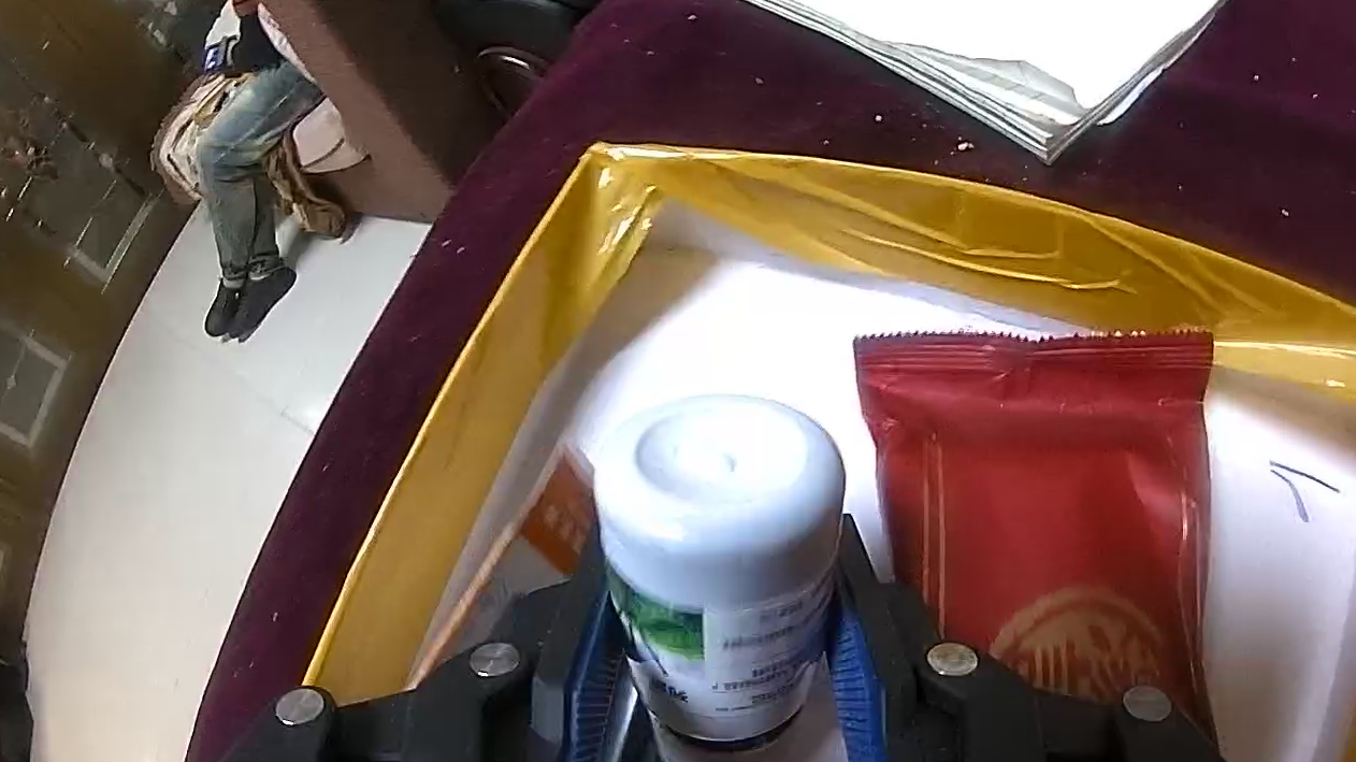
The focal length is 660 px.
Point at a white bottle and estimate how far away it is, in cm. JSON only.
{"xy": [720, 522], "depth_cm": 8.1}
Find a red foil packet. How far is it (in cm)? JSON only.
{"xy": [1042, 511], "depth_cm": 10.8}
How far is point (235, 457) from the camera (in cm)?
127.8
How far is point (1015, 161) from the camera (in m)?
0.173
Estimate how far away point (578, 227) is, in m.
0.161
